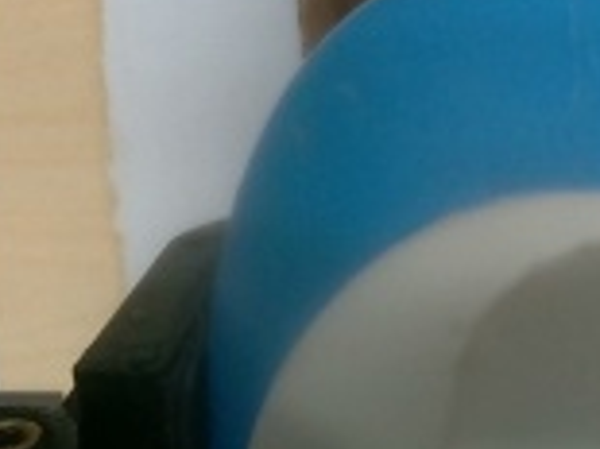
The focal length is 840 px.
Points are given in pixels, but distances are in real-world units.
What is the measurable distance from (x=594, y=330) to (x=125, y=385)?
41 millimetres

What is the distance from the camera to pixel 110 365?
7.7 cm

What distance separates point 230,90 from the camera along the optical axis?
432 millimetres

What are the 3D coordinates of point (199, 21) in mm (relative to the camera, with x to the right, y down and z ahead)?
(-49, -103, 432)

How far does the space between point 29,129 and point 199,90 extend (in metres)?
0.097

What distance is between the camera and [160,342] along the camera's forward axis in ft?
0.265

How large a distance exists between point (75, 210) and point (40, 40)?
0.091 meters

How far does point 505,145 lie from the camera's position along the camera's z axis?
2.63 inches

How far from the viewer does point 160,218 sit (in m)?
0.445

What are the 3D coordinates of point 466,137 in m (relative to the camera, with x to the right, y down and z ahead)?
(0.014, -0.007, 0.068)

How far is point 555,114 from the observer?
0.068 m

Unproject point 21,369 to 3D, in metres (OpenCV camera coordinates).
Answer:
(-0.149, 0.079, 0.477)

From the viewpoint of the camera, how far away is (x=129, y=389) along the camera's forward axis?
0.076 meters

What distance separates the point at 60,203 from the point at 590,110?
1.388 ft

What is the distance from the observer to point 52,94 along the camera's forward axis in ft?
1.507

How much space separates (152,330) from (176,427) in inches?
0.41

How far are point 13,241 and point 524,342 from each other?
44.8cm

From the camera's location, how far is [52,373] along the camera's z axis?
1.553 feet
